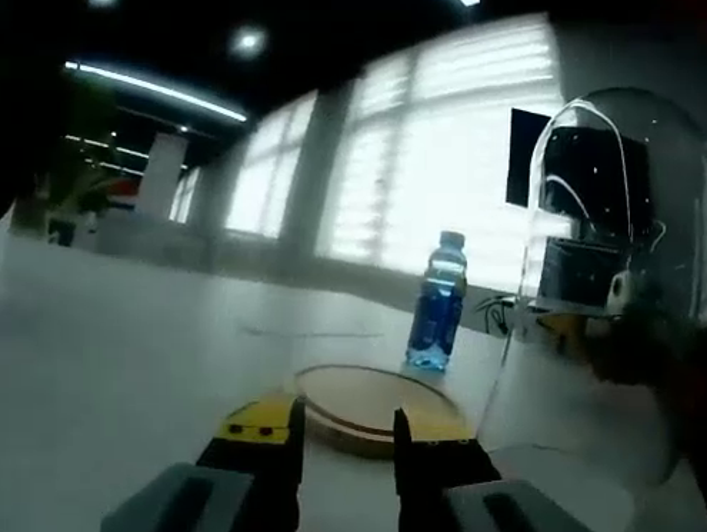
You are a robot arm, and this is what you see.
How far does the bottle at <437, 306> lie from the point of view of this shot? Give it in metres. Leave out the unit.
0.431
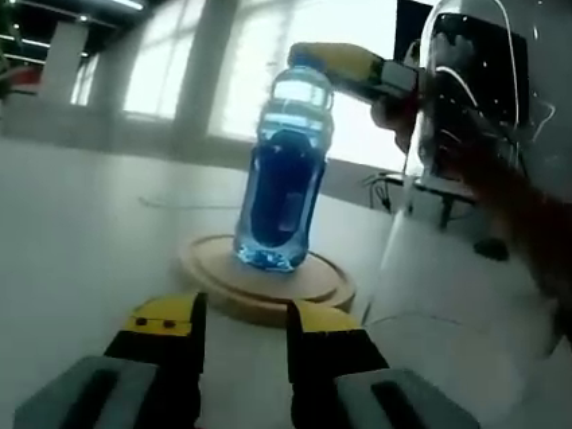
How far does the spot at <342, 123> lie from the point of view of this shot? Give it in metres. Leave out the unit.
1.550
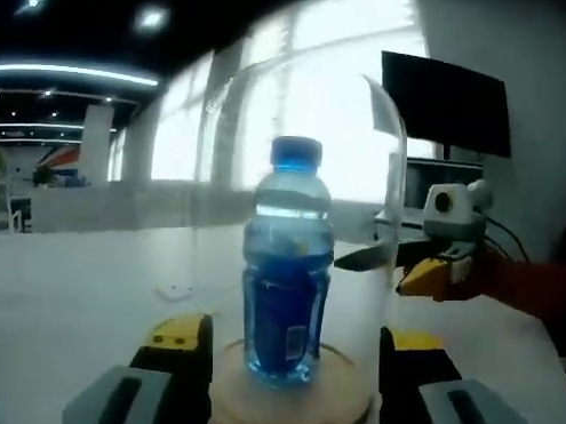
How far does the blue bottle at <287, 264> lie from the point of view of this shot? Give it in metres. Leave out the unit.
0.159
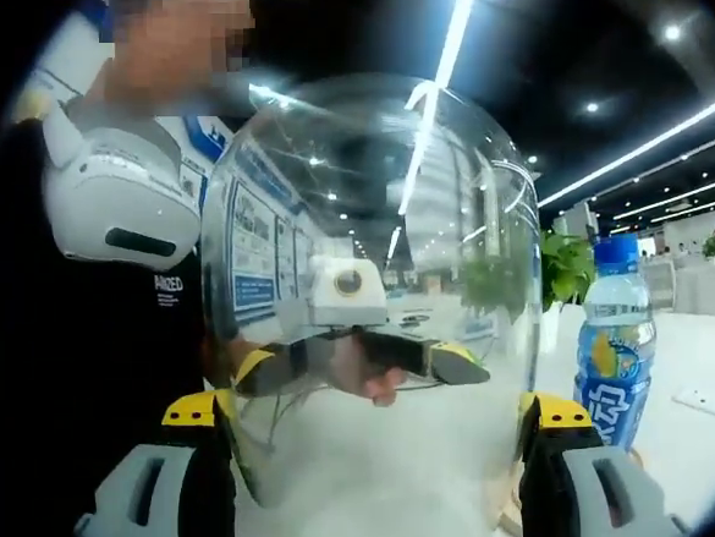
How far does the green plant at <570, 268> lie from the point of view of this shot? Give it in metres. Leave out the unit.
0.401
